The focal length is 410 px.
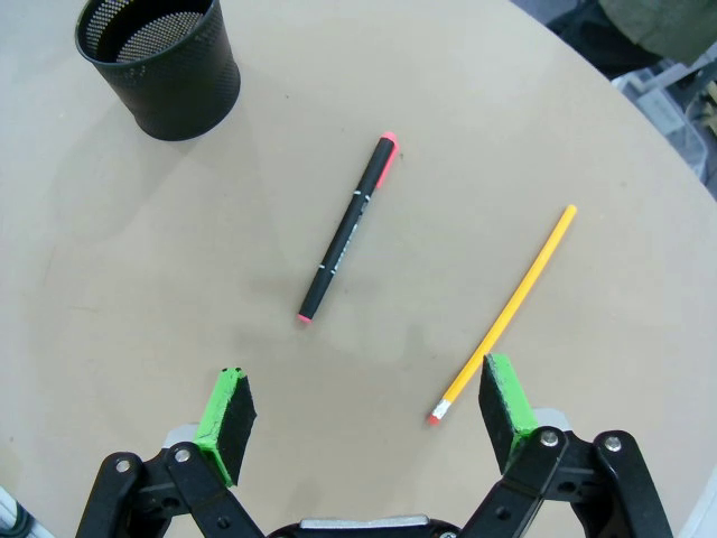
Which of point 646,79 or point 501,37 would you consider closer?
point 501,37

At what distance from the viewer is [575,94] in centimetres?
28.9

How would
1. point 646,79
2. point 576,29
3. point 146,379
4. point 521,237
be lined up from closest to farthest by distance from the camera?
point 146,379, point 521,237, point 576,29, point 646,79

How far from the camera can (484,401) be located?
4.90 inches

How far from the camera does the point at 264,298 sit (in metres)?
0.242

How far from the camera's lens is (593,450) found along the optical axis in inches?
3.29

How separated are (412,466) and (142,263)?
0.218 m

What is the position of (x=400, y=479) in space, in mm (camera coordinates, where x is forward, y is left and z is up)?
(243, -27, -131)

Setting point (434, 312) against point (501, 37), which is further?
point (501, 37)

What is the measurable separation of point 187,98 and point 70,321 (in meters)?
0.163

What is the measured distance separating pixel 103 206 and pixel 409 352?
224 millimetres

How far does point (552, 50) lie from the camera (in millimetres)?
290

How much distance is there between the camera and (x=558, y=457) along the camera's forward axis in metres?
0.079

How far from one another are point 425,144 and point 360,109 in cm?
5.0

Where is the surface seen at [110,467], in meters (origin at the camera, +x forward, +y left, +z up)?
(0.080, 0.062, -0.047)

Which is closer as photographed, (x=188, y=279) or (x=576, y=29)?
(x=188, y=279)

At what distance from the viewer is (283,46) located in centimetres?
25.8

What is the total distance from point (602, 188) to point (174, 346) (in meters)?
0.336

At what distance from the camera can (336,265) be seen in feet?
0.794

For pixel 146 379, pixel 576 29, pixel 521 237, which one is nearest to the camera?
pixel 146 379

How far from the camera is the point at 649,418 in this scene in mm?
274

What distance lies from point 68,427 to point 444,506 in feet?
0.869

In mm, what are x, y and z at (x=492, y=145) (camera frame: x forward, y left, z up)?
(272, -96, 97)
